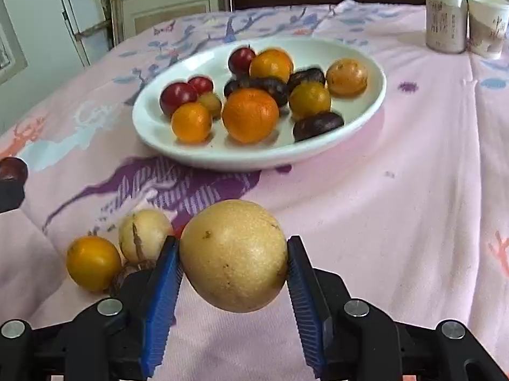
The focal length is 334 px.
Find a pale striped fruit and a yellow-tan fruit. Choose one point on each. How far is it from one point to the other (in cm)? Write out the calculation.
Pale striped fruit: pixel (142, 233), depth ≈ 20.2 cm
Yellow-tan fruit: pixel (232, 262), depth ≈ 10.3 cm
Offset across the image ≈ 5.9 cm
Depth offset = 20.2 - 10.3 = 9.9 cm
Straight-line distance = √(offset across the image² + depth offset²) = √(5.9² + 9.9²) = 11.5 cm
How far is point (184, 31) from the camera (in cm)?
65.5
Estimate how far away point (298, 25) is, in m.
0.548
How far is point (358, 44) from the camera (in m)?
0.440
